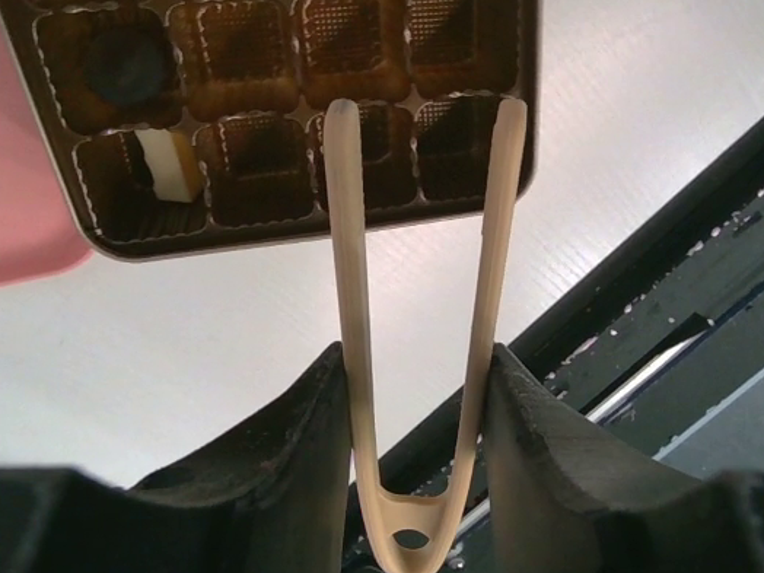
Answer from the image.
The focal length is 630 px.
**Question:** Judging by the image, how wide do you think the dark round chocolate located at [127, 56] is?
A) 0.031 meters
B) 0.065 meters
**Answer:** A) 0.031 meters

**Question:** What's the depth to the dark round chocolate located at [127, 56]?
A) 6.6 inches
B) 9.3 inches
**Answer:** B) 9.3 inches

